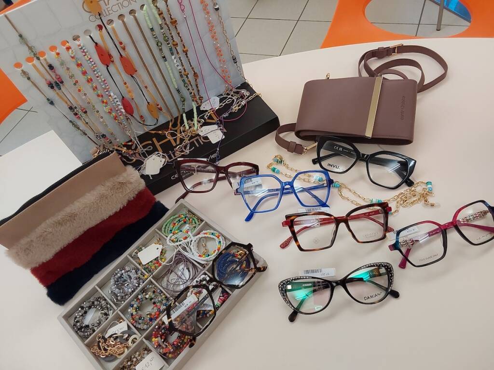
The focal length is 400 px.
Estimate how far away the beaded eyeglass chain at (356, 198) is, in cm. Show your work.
Endpoints: (272, 172), (433, 202)
Real span ≈ 23.9 cm
Span in the image = √((433 − 272)² + (202 − 172)²) = 164 px
Distance = focal length × real span / span in the image = 400 × 23.9 / 164 = 58.3 cm
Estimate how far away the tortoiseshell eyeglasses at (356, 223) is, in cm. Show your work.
Endpoints: (282, 224), (391, 210)
Real span ≈ 14.9 cm
Span in the image = √((391 − 282)² + (224 − 210)²) = 110 px
Distance = focal length × real span / span in the image = 400 × 14.9 / 110 = 54.2 cm
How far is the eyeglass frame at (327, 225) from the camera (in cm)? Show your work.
Endpoints: (282, 225), (391, 210)
Real span ≈ 14.9 cm
Span in the image = √((391 − 282)² + (225 − 210)²) = 110 px
Distance = focal length × real span / span in the image = 400 × 14.9 / 110 = 54.2 cm
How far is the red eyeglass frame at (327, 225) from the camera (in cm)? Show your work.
Endpoints: (282, 224), (391, 210)
Real span ≈ 14.9 cm
Span in the image = √((391 − 282)² + (224 − 210)²) = 110 px
Distance = focal length × real span / span in the image = 400 × 14.9 / 110 = 54.2 cm
